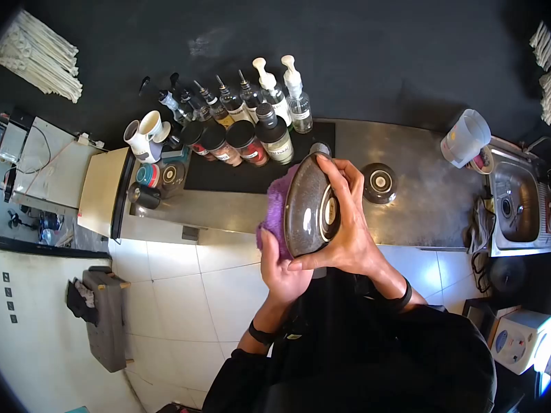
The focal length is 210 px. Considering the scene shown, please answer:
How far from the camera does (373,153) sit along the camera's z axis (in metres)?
0.69

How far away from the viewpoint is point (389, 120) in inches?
24.49

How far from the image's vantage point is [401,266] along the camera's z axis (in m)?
1.17

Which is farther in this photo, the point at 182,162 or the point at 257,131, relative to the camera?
the point at 182,162

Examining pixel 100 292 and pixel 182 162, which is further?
pixel 100 292

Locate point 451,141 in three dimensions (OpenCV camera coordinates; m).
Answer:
(0.637, -0.239, 0.543)

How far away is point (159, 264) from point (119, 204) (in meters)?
1.03

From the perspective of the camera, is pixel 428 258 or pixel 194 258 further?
pixel 194 258

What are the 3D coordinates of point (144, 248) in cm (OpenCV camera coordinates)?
(-132.5, 42.3, 181.1)

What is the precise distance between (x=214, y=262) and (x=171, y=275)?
493 mm

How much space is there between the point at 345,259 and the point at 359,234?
3.5 cm

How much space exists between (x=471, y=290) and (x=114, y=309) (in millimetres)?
3342

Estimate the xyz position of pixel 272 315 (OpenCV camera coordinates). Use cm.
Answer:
(-0.6, 16.2, 28.6)

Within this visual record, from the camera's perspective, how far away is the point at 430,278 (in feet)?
3.81

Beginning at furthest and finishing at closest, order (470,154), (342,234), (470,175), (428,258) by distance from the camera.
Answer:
(428,258) → (470,175) → (470,154) → (342,234)

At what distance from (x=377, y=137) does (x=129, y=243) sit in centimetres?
243.7

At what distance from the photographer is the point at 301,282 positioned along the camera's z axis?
0.876 ft

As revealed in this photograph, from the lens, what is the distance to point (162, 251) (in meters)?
1.75

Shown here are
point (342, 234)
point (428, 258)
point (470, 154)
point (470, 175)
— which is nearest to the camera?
point (342, 234)

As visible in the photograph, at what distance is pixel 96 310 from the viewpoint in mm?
1355

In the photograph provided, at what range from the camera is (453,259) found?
3.758 feet

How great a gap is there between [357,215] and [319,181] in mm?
66

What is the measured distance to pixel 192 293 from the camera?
1565 millimetres
